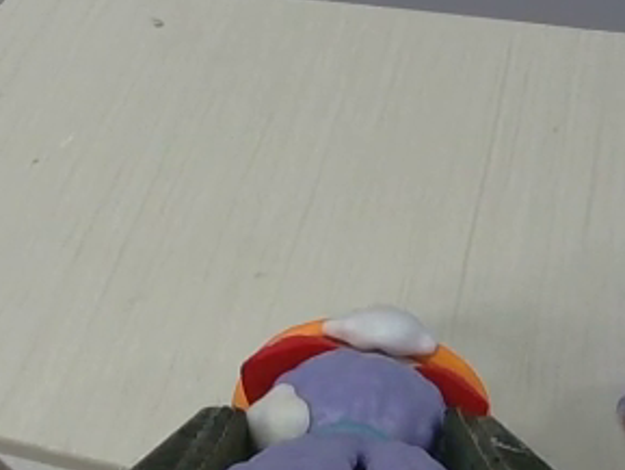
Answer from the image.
<question>Hey, which is nearer the camera, point (424, 124) or point (574, 295)?</question>
<answer>Point (574, 295)</answer>
<question>Less than 10 cm between the lens and point (3, 286)?</question>
<answer>No</answer>
<question>Along the viewing direction, how far away is point (613, 167)?</question>
<answer>About 28 cm</answer>
<question>For this image, is point (440, 247) less than 37 cm away from the camera?</question>
<answer>Yes</answer>
<question>Is distance camera to point (29, 414) smaller than 60 cm?</question>
<answer>Yes</answer>
